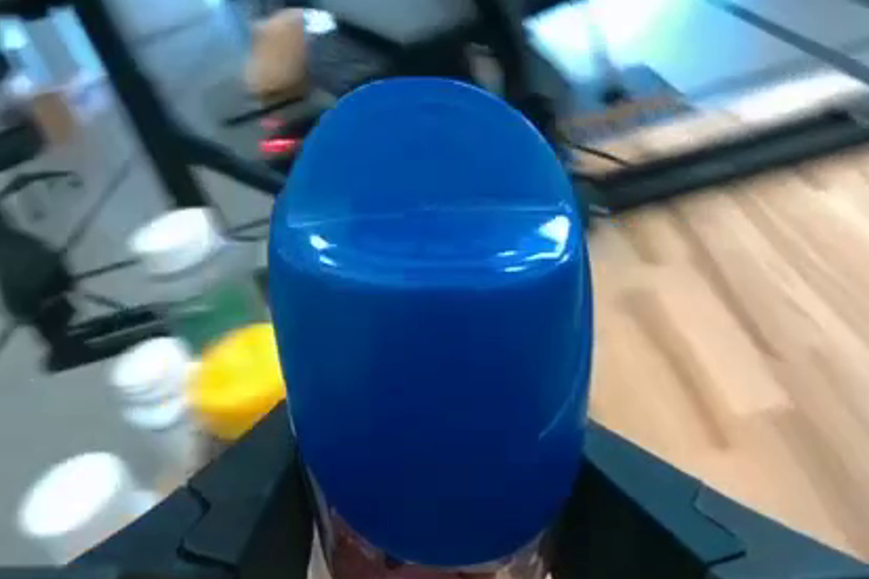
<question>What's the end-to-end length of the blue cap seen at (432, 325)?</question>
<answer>That's around 5.9 cm.</answer>
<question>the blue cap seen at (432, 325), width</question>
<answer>Maybe 3.5 cm.</answer>
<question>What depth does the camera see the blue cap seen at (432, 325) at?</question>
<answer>Depth: 6.7 cm.</answer>
